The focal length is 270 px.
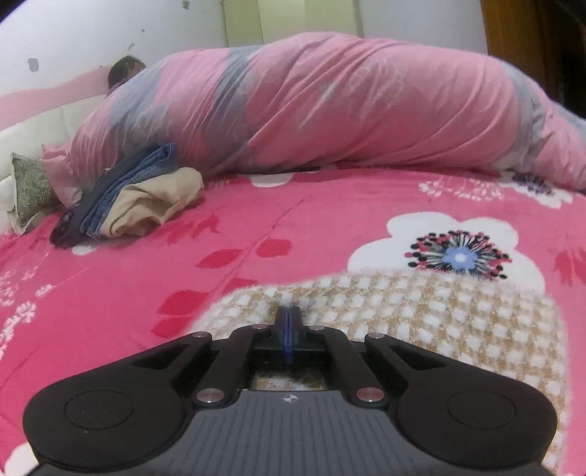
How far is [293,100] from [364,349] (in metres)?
0.479

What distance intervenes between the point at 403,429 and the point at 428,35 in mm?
2600

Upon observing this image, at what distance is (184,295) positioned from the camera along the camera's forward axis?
0.287 meters

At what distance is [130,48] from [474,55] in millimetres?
1642

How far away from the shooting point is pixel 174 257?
36.1cm

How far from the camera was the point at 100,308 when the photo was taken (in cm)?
27.2

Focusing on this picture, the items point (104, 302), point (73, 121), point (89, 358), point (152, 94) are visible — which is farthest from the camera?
point (73, 121)

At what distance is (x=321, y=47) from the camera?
1.378 ft

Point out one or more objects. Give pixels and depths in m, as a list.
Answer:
- beige cloth (154, 208): 0.455 m
- rolled pink quilt (329, 102): 0.435 m

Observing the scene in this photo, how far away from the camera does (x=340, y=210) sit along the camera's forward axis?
0.411 meters

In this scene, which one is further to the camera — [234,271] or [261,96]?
[261,96]

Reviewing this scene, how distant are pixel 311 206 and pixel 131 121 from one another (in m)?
0.454

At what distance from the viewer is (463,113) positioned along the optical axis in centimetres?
38.8

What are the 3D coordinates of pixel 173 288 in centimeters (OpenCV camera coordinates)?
(-13.9, 4.5, 30.0)

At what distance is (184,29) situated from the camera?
133.4 cm

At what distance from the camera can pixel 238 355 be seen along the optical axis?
7.5 cm

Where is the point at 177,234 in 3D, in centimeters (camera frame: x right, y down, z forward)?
(-18.9, -2.7, 42.7)

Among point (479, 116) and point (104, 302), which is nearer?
point (104, 302)
